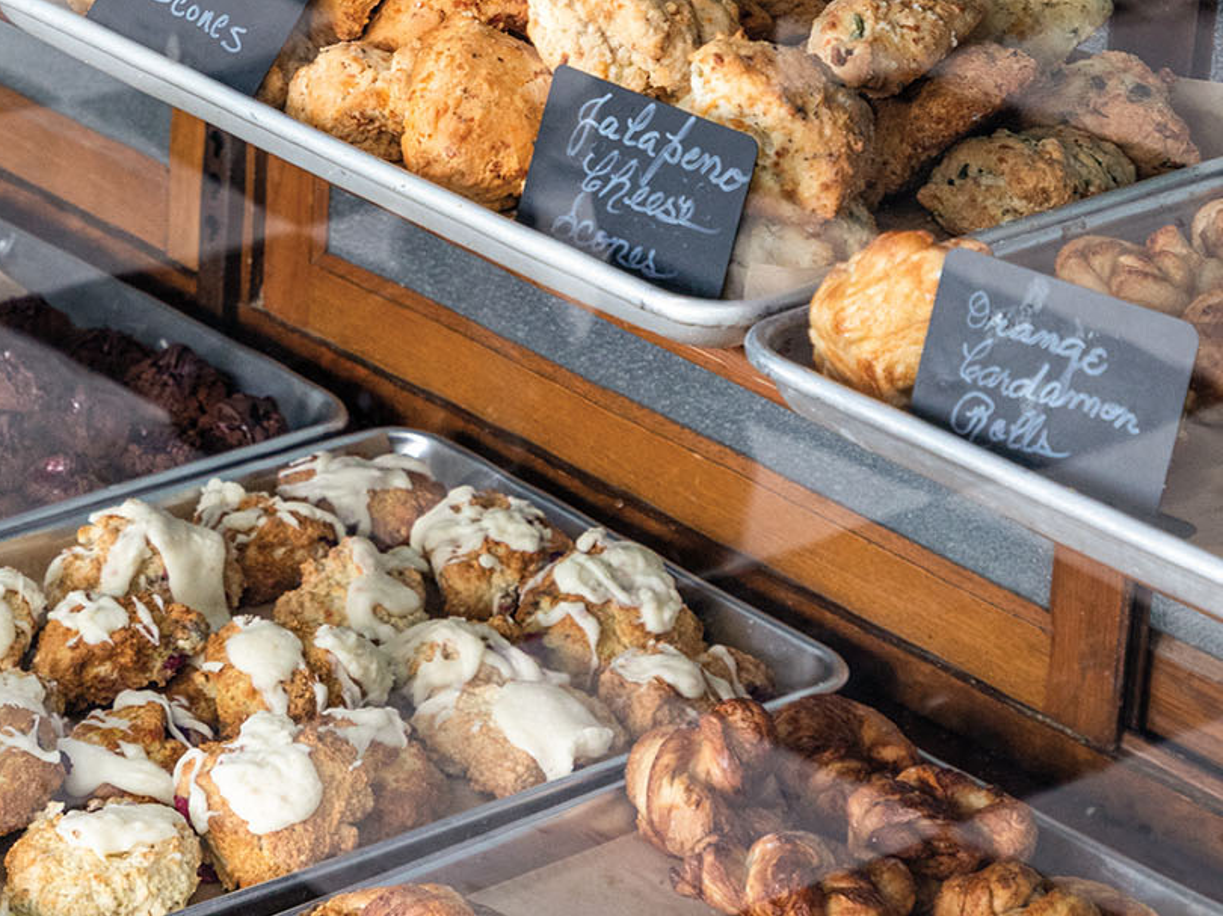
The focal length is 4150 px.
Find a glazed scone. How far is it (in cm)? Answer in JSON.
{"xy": [97, 871], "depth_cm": 188.0}
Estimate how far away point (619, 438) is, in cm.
219.4
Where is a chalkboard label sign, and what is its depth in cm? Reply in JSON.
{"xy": [1057, 378], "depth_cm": 152.7}
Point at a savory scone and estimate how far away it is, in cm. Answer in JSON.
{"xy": [1021, 175], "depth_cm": 167.5}
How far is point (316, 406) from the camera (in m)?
2.327
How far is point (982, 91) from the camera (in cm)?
171.9
